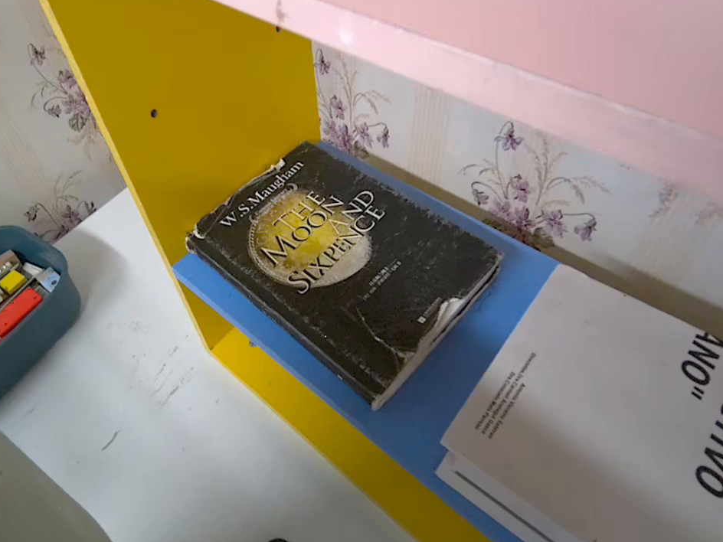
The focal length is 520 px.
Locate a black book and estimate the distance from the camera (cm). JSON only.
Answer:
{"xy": [344, 262], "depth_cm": 41.1}

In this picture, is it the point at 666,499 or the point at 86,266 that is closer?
the point at 666,499

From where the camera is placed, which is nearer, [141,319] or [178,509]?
[178,509]

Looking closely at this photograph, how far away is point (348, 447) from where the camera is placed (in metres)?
0.479

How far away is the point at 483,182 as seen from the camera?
1.660 ft

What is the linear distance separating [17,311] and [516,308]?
0.532 metres

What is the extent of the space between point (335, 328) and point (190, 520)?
0.756ft

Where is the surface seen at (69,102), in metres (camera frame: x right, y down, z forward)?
(-0.394, -0.211, 0.655)

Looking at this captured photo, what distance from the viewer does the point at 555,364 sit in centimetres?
32.9

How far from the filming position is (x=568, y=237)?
1.583 ft

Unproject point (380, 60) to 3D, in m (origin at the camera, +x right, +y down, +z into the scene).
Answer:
(0.004, -0.054, 0.146)

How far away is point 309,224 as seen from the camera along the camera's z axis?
436 millimetres

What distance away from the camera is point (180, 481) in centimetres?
46.6

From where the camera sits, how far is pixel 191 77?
37.0 centimetres

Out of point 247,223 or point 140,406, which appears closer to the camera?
point 247,223

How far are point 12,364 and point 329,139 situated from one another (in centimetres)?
42.2

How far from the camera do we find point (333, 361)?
0.359 metres

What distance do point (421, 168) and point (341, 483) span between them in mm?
300
